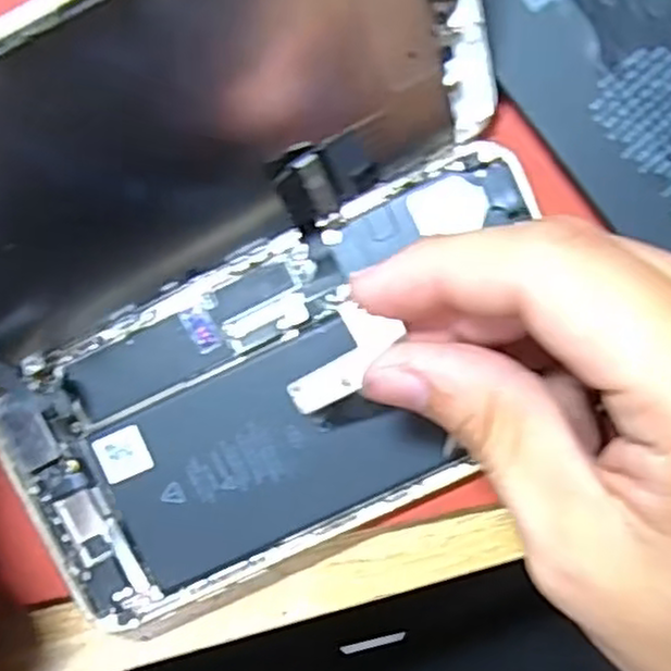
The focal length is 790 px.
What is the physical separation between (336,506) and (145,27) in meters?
0.120

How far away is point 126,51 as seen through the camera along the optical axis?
0.519 ft

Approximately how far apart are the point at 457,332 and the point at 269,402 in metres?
0.060

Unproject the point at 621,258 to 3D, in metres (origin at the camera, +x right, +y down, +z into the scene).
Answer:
(0.050, -0.013, 0.138)

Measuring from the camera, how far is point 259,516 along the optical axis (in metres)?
0.210

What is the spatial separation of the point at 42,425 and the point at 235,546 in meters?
0.060

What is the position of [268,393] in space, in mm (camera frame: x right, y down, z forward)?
(-17, 17, 209)

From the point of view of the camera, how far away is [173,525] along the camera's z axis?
21.2cm

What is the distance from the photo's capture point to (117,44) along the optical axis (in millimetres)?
156

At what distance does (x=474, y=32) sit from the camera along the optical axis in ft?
0.597

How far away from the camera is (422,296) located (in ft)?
0.524

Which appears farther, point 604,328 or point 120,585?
point 120,585

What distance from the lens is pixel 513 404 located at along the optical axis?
0.529 feet

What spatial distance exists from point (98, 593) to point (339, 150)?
0.134 meters

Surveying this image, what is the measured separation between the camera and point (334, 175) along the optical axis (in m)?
0.195

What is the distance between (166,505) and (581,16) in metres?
0.160

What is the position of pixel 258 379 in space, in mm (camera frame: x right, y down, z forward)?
(-20, 13, 209)

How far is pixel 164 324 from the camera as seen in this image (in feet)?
0.694

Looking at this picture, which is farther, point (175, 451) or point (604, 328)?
point (175, 451)

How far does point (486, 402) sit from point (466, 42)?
3.19 inches
